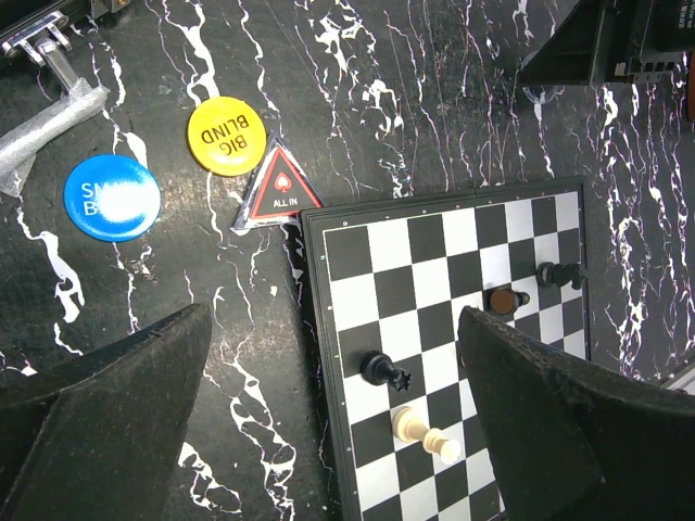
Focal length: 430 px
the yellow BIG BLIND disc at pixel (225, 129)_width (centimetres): 4.9
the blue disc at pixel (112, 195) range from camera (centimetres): 24.3
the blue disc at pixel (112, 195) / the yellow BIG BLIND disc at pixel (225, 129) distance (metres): 0.079
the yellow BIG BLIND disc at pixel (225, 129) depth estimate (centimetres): 27.1
